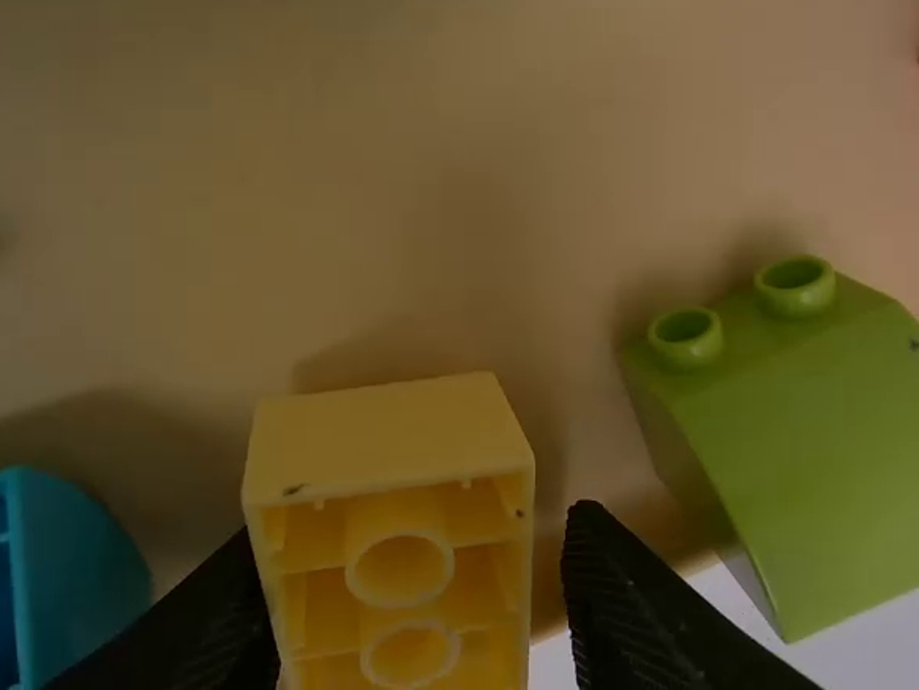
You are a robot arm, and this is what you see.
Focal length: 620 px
**With the origin at the glossy teal block at <84, 578> and x increasing to the left in the image, is the matte green block at <839, 436>'s x coordinate negative or positive?**
negative

**If every pixel's y is replaced by the image height minus y, which side of the yellow block at <390, 436> does the matte green block at <839, 436> land on, left or right?**
right

**In the picture, if the yellow block at <390, 436> slid a little to the right, would the sideways gap between the yellow block at <390, 436> and the glossy teal block at <84, 578> widen?**
yes

